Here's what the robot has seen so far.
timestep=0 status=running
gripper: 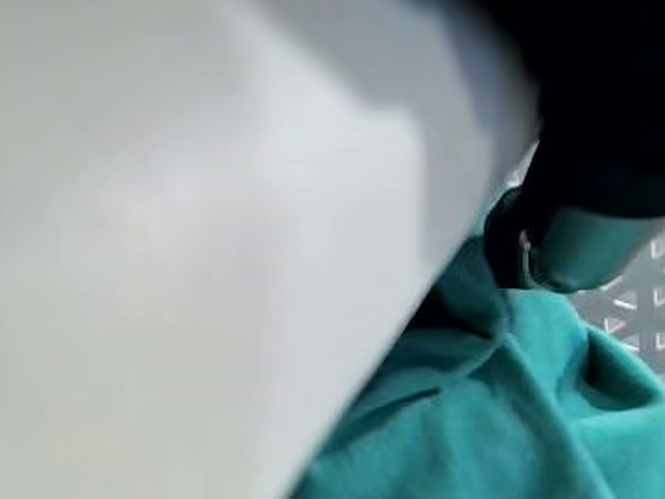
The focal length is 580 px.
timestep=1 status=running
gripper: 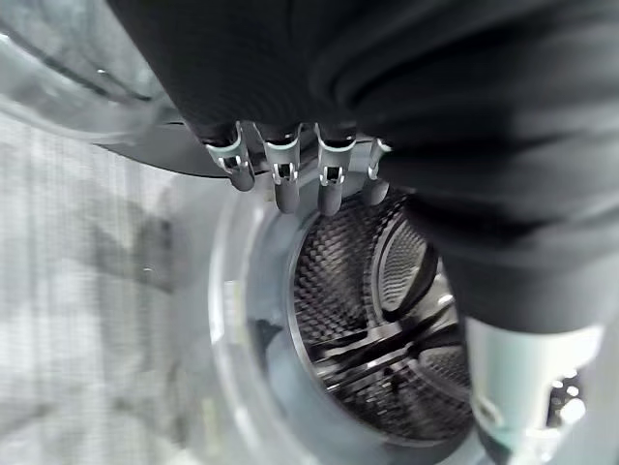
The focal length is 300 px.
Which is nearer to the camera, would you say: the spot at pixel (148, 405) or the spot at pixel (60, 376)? spot at pixel (60, 376)
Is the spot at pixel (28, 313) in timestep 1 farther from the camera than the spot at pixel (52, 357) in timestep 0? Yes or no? yes
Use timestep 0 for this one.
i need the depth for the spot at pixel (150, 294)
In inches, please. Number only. 1.6
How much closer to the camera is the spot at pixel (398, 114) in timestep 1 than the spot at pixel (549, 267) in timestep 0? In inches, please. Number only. 1.0
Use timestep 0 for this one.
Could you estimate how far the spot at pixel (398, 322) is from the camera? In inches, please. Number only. 2.2
